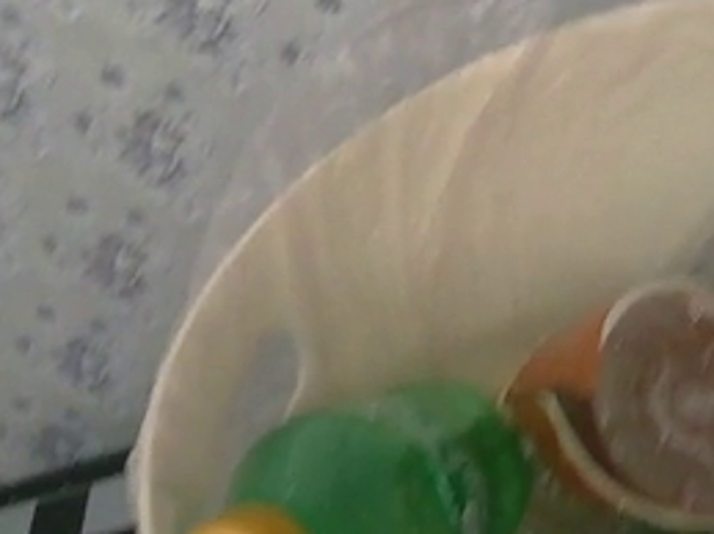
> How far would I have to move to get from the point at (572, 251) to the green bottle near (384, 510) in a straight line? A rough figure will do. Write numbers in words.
sixteen centimetres
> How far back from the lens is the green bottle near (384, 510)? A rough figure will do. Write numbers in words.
twenty-six centimetres
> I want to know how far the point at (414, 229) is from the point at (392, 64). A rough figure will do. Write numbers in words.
six centimetres
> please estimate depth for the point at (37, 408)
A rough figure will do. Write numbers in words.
sixty-eight centimetres
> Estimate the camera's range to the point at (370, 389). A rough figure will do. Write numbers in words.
thirty-seven centimetres
